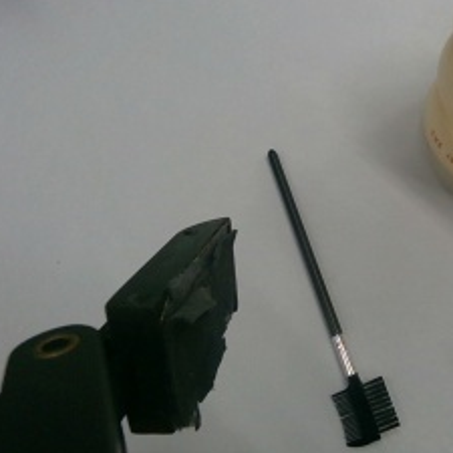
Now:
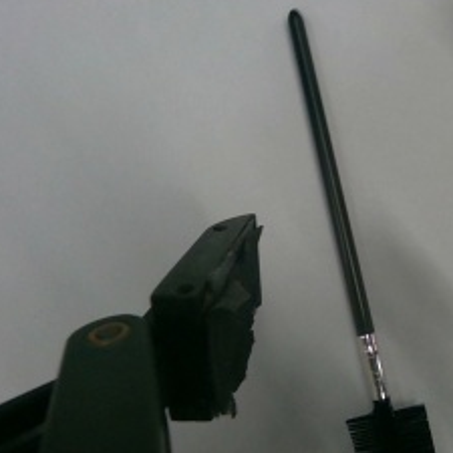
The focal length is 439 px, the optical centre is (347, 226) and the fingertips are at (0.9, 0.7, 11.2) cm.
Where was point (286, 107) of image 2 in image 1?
[271, 206]
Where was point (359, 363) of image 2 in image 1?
[335, 356]
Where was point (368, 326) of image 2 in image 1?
[337, 327]
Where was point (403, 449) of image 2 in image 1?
[372, 408]
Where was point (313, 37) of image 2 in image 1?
[284, 165]
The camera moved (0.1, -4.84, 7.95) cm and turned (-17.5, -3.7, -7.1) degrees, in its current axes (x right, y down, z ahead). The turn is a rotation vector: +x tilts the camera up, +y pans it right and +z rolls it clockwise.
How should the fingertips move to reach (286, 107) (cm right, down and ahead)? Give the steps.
Match in image 1: (271, 206)
Lens distortion: small
Without the rotation = (271, 206) rotated by (17.5, 3.7, 7.1) degrees = (308, 58)
Disparity in y = 58 - 107 = -49 px
Pixels from centre = 58 - 226 = -168 px
Depth = (focal length * move down - pixels from centre * move ahead) / disparity = (439 * (-4.84) - (-168) * 7.95) / (-49) = (-2124.76 - (-1335.6)) / (-49) = -789.16 / (-49) = 16.1 cm
Right of the camera = (x - centre x) * depth / focal length = (286 - 347) * 16.1 / 439 = -2.2 cm
Down from the camera = (y - centre y) * depth / focal length = (107 - 226) * 16.1 / 439 = -4.4 cm
From the fingertips = (right, down, depth) - fingertips = (-2.2, -4.4, 16.1) - (0.9, 0.7, 11.2) = (-3.1, -5.1, 4.9) cm
Would the fingertips close on that exact spot? no
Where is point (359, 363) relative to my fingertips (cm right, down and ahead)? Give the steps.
Match in image 1: (335, 356)
Lens distortion: small
Without the rotation = (335, 356) rotated by (17.5, 3.7, 7.1) degrees = (356, 218)
Disparity in y = 218 - 363 = -145 px
Pixels from centre = 218 - 226 = -8 px
Depth = (focal length * move down - pixels from centre * move ahead) / disparity = (439 * (-4.84) - (-8) * 7.95) / (-145) = (-2124.76 - (-63.6)) / (-145) = -2061.16 / (-145) = 14.2 cm
Right of the camera = (x - centre x) * depth / focal length = (359 - 347) * 14.2 / 439 = 0.4 cm
Down from the camera = (y - centre y) * depth / focal length = (363 - 226) * 14.2 / 439 = 4.4 cm
From the fingertips = (right, down, depth) - fingertips = (0.4, 4.4, 14.2) - (0.9, 0.7, 11.2) = (-0.5, 3.7, 3.0) cm
Would the fingertips close on that exact spot? no
